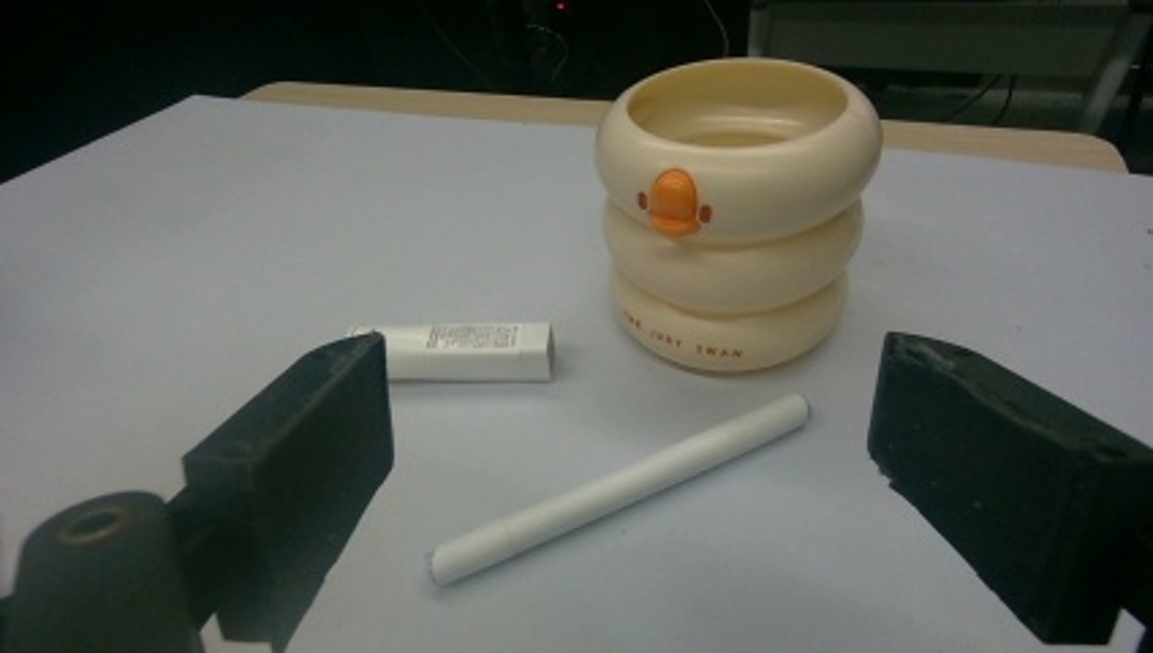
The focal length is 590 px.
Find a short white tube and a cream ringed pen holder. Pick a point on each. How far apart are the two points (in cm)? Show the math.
Short white tube: at (542, 523), depth ≈ 19.5 cm
Cream ringed pen holder: at (773, 208), depth ≈ 18.8 cm
Gap across the image ≈ 12.7 cm
Depth gap = 19.5 - 18.8 = 0.7 cm
Distance = √(gap across the image² + depth gap²) = √(12.7² + 0.7²) = 12.7 cm
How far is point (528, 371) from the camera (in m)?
0.251
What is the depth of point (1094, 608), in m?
0.064
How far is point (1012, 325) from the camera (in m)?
0.248
